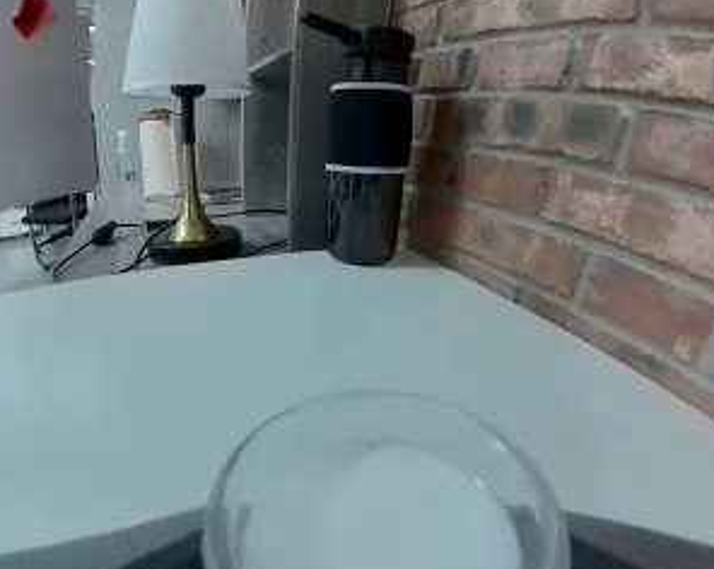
Query: Quick one: depth of the spot at pixel column 647, row 133?
A: 14.8 cm B: 21.9 cm C: 32.4 cm
Result: B: 21.9 cm
Query: The spot at pixel column 647, row 133 to the spot at pixel column 235, row 237, how far?
A: 46.7 cm B: 90.4 cm
Result: A: 46.7 cm
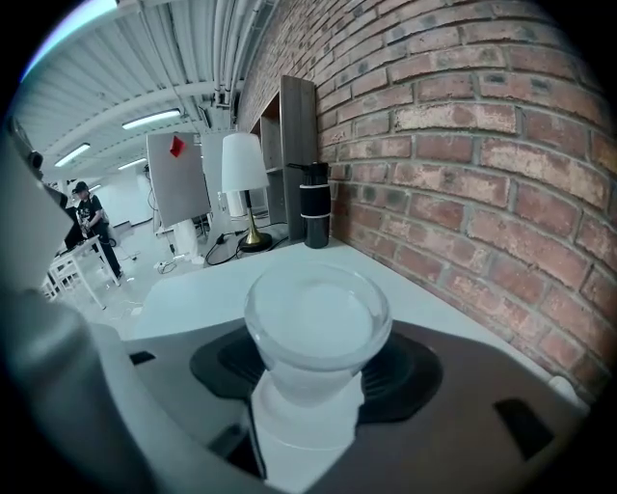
Query: Quick one: depth of the spot at pixel column 388, row 274?
A: 32.8 cm B: 59.6 cm
Result: A: 32.8 cm
Query: The spot at pixel column 212, row 163 to the spot at pixel column 396, row 244, how far?
A: 81.1 cm B: 170.5 cm C: 38.6 cm D: 18.3 cm
Result: B: 170.5 cm
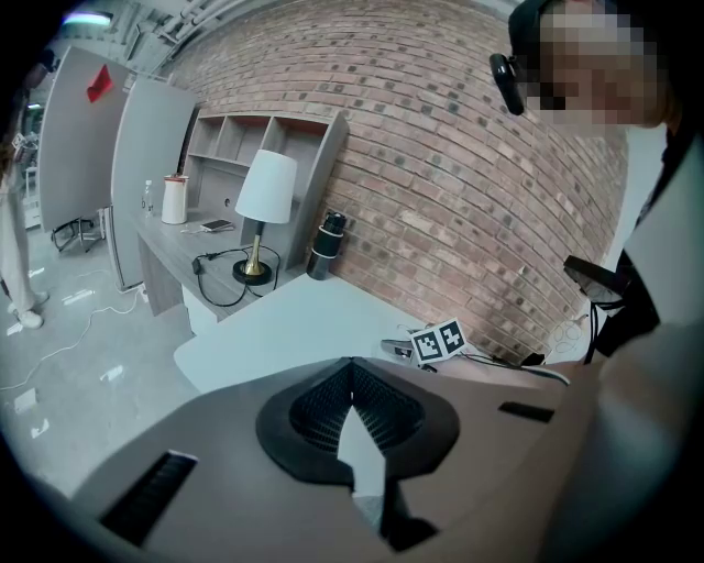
Query: Quick one: depth of the lamp @ column 264, row 199?
A: 36.9 cm B: 63.5 cm
Result: A: 36.9 cm
Query: The white table @ column 287, row 329 to the lamp @ column 264, row 199, how far?
A: 32.8 cm B: 17.7 cm C: 60.7 cm
Result: A: 32.8 cm
